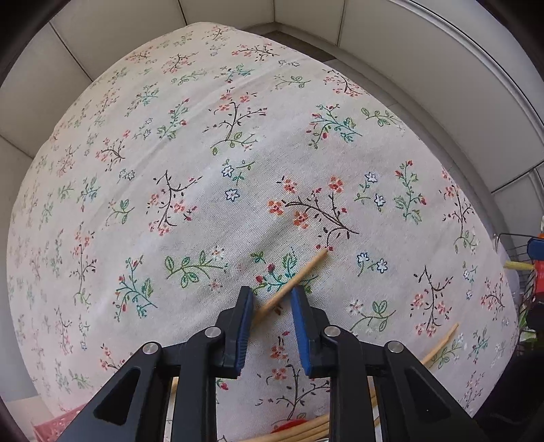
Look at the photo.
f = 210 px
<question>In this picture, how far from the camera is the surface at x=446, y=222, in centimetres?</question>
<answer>Approx. 11.8 centimetres</answer>
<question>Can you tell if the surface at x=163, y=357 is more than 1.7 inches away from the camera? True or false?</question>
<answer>True</answer>
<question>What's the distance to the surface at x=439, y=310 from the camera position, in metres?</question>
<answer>Approx. 0.108 metres</answer>
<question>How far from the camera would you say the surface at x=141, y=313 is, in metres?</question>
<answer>Approx. 0.117 metres</answer>
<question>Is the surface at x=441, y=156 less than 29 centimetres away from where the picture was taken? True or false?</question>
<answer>True</answer>
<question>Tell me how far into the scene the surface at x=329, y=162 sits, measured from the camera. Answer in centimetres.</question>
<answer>Approx. 12.9 centimetres</answer>
